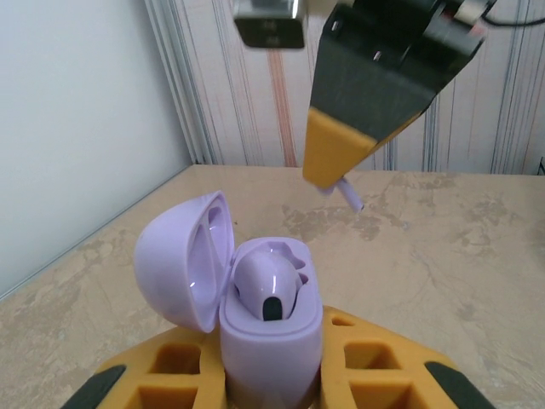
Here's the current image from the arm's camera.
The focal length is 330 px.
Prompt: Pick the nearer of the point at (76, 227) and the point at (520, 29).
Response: The point at (520, 29).

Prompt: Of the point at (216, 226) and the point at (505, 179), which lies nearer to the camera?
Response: The point at (216, 226).

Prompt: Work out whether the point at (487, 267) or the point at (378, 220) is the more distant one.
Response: The point at (378, 220).

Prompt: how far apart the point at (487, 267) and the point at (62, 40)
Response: About 30.5 inches.

